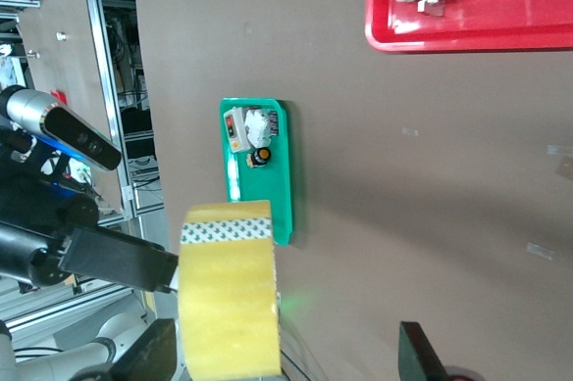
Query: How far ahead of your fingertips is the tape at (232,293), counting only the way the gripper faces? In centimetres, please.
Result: 3.9 centimetres
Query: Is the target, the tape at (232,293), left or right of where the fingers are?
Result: left
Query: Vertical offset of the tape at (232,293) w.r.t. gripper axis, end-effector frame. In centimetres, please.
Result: up by 0.1 centimetres
